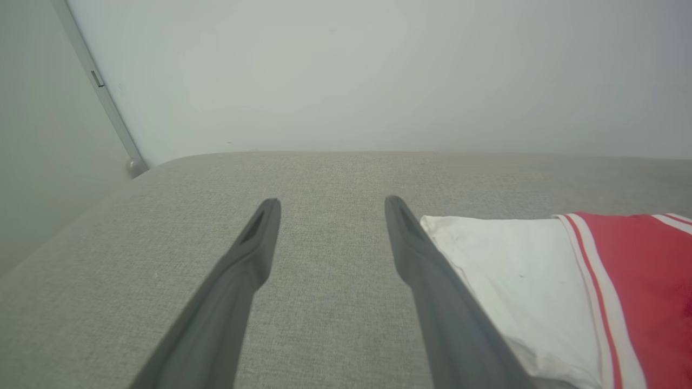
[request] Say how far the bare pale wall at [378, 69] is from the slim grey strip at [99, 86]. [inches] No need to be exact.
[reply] about 25 in
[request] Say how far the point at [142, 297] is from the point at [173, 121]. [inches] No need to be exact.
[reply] about 22 in
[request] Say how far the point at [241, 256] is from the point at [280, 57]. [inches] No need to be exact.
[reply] about 21 in
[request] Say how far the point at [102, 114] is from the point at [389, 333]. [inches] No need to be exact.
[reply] about 31 in
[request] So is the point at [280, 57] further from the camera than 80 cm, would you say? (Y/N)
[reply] N
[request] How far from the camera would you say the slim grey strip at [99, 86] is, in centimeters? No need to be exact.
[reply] about 59 cm
